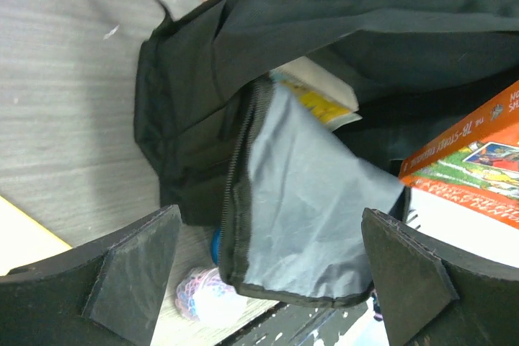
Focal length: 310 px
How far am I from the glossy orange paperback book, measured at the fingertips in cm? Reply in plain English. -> 14.8 cm away.
